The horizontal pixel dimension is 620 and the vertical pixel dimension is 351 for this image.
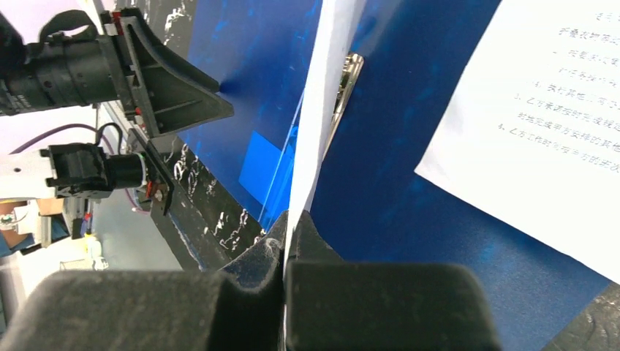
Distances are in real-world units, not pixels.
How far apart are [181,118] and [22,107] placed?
0.13 m

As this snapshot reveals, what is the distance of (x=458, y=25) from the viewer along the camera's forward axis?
20.7 cm

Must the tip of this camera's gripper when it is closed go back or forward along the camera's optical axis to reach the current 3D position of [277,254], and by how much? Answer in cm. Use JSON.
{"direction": "back", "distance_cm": 6.0}

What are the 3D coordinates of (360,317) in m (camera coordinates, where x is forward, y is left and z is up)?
(0.030, -0.005, -0.013)

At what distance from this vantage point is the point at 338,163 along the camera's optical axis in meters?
0.28

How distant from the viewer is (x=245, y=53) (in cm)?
36.0

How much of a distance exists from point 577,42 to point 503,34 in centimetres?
3.7

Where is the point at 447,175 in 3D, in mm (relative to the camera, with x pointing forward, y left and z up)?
(218, -94, 3)

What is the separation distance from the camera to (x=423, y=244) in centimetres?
23.9

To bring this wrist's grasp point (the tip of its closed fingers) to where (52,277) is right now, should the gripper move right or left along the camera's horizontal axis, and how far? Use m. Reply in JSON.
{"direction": "left", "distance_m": 0.019}

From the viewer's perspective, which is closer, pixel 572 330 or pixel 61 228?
pixel 572 330

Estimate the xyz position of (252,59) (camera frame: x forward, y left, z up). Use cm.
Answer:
(35.2, 6.5, 13.3)

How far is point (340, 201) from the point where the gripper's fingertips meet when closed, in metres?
0.14

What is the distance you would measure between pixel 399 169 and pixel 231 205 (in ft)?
0.79

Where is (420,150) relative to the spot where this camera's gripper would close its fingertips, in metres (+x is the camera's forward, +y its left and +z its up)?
(0.084, -0.089, 0.039)

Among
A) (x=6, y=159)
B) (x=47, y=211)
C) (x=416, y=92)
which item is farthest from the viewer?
(x=47, y=211)

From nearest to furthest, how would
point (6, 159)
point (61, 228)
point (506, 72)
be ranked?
1. point (506, 72)
2. point (6, 159)
3. point (61, 228)

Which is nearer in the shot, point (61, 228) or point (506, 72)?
point (506, 72)

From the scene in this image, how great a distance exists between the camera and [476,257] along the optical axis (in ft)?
0.70

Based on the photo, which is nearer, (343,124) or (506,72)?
(506,72)

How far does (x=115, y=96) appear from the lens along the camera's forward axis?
0.996 ft

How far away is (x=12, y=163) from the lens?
43.4 cm

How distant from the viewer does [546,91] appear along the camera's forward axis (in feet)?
0.58

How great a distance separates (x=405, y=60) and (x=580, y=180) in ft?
0.44

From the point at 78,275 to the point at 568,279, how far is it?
0.763 feet

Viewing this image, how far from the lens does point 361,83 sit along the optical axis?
0.26m

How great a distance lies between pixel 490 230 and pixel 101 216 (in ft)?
3.12
